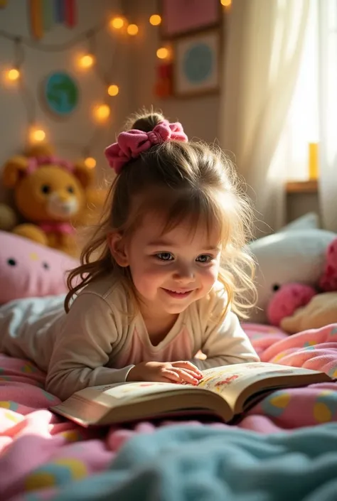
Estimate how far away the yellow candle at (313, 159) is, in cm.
225.6
